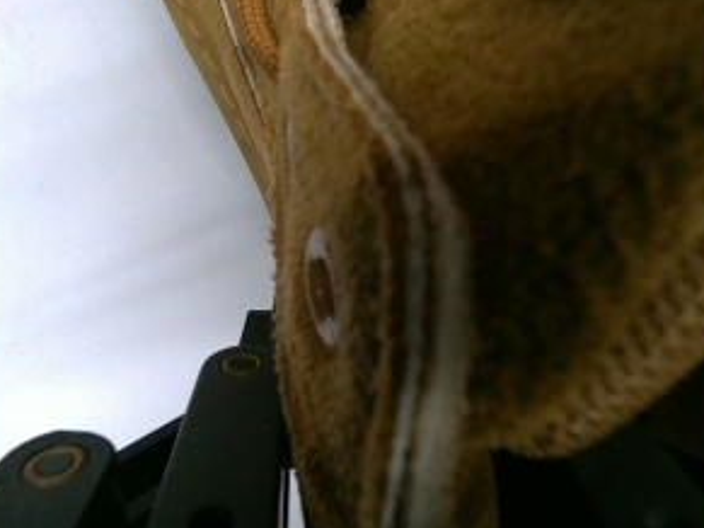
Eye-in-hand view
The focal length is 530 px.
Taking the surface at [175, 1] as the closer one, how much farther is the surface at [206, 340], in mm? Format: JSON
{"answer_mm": 25}
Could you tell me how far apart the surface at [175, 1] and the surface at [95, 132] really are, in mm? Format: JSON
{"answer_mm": 49}
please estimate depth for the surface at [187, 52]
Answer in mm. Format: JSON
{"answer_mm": 165}
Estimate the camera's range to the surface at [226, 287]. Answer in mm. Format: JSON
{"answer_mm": 178}
